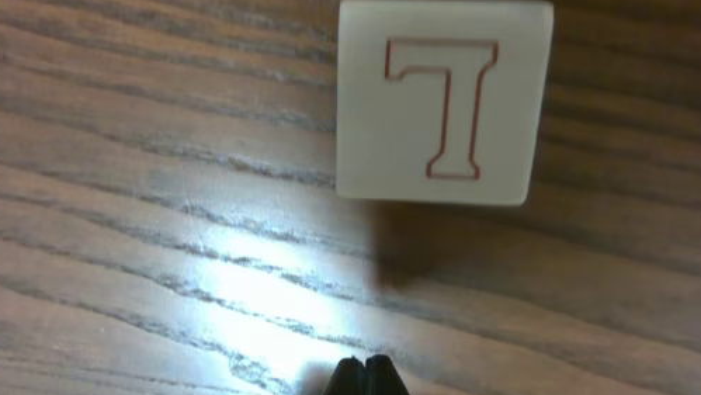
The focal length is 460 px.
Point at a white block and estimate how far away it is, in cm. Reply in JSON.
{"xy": [441, 56], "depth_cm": 6.5}
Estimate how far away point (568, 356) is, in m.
0.114
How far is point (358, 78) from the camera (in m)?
0.067
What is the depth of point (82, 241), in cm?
11.4
